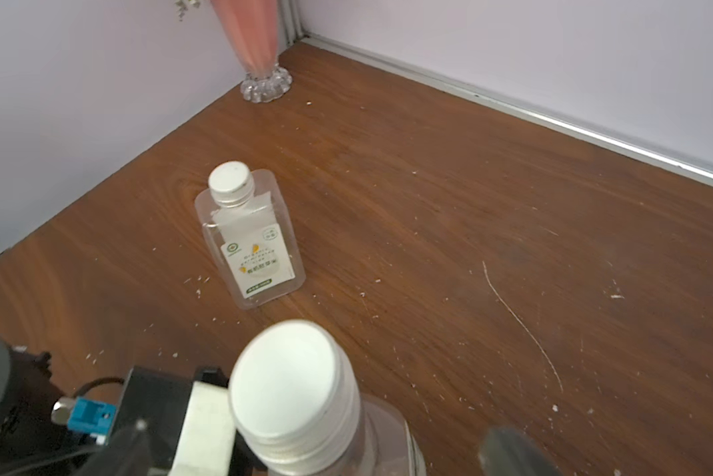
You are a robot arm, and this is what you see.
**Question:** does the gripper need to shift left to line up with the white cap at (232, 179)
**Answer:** yep

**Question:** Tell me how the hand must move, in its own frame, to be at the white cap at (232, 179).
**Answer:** left 0.061 m, then down 0.079 m, then forward 0.307 m

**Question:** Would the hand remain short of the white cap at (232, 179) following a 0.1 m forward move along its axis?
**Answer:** yep

